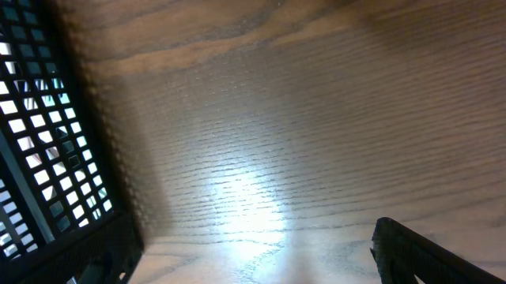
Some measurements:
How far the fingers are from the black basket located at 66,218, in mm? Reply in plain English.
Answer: The black basket located at 66,218 is located 165 mm from the end effector's fingertips.
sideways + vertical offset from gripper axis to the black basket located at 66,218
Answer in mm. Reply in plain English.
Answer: The sideways and vertical offset from the gripper's axis to the black basket located at 66,218 is 136 mm left and 58 mm down.
